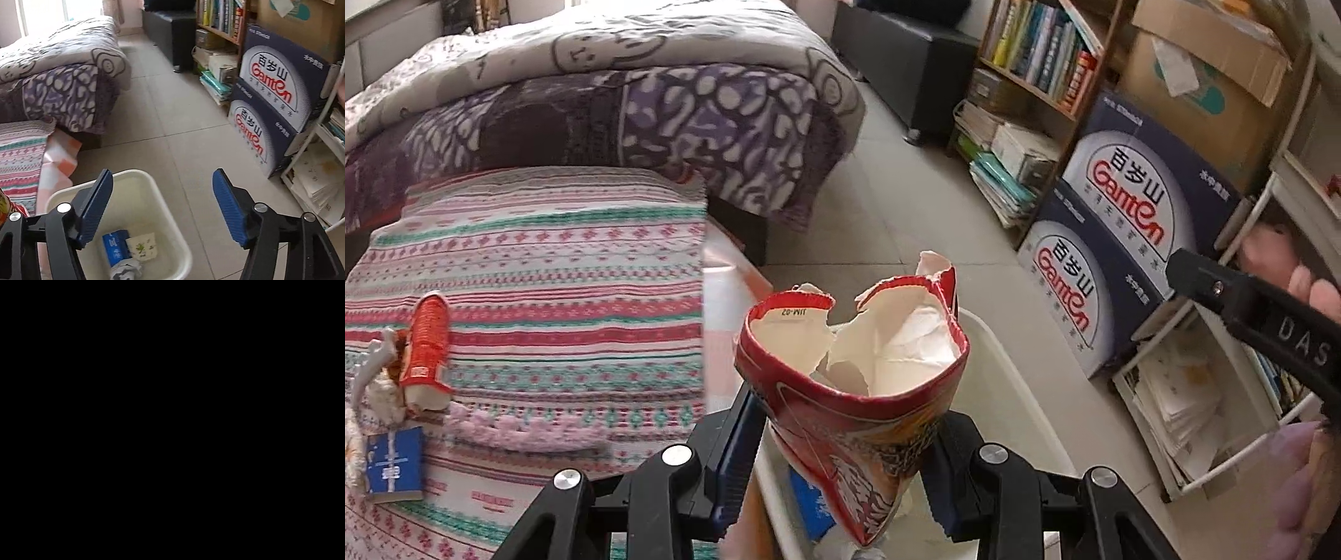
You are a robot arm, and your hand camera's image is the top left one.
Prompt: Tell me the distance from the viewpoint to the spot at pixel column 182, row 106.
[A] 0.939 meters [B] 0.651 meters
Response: [A] 0.939 meters

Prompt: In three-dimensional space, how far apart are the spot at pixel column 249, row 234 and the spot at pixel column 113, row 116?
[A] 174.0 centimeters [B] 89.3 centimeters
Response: [B] 89.3 centimeters

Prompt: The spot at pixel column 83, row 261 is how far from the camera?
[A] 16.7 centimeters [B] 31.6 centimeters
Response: [B] 31.6 centimeters

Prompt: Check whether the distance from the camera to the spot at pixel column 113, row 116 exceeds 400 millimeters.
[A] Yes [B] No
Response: [A] Yes

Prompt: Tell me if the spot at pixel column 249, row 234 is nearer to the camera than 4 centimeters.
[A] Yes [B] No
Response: [B] No

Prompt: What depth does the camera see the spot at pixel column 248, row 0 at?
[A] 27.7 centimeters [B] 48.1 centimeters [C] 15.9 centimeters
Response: [B] 48.1 centimeters

